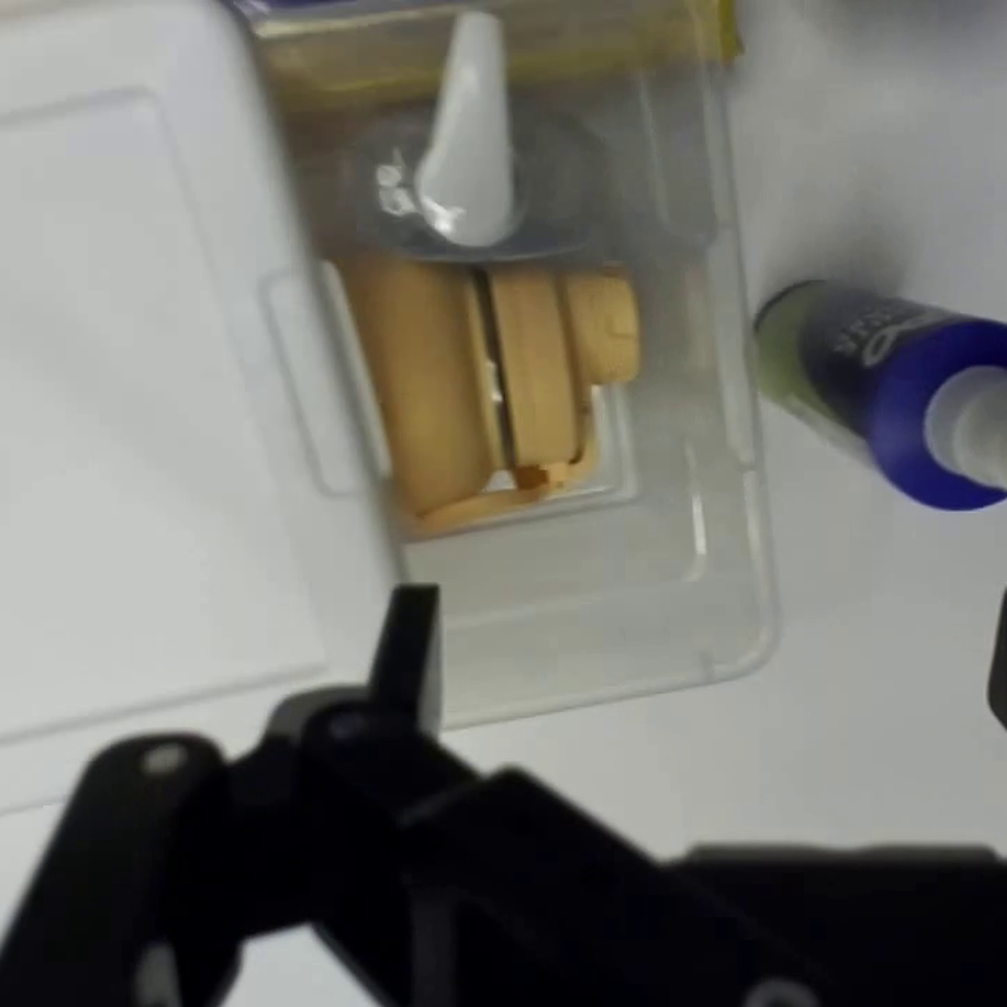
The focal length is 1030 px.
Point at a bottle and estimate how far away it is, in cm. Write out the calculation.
Position in the image: (926, 386)
Opposite edges: (920, 501), (964, 314)
Apparent span = sqrt((964 - 920)^2 + (501 - 314)^2) = 192 px
Physical span: about 4.9 cm
Depth = focal length * physical span / apparent span = 1030 * 4.9 / 192 = 26.3 cm
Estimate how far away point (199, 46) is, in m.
0.242
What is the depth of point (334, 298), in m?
0.265
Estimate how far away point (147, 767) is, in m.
0.105
